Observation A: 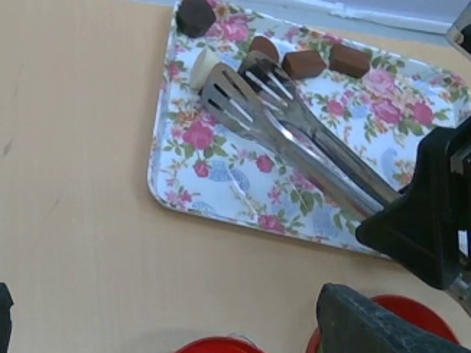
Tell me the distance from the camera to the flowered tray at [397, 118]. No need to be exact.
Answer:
~21in
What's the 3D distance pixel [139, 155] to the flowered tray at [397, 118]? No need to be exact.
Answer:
~10in
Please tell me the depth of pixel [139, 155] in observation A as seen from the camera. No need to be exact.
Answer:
~17in
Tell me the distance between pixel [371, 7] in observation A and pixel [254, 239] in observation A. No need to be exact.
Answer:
~12in
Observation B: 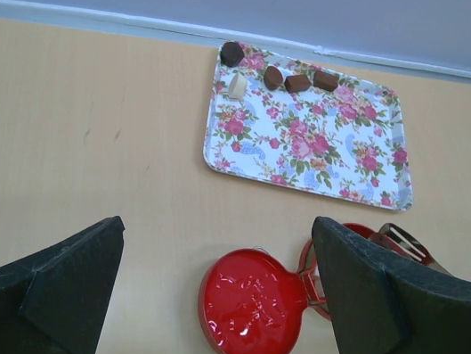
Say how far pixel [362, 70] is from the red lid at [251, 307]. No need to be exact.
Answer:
~17in
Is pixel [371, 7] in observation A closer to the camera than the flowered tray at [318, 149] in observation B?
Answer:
No
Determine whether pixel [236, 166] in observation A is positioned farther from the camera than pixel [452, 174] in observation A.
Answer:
Yes
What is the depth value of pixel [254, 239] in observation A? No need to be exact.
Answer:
~17in
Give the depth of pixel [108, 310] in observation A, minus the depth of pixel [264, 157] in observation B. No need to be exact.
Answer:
-3in
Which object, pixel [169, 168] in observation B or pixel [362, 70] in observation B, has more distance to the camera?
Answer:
Pixel [362, 70] in observation B
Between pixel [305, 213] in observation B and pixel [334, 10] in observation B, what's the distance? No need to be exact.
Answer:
~12in
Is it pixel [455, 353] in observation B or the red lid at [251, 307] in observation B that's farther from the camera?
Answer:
The red lid at [251, 307] in observation B
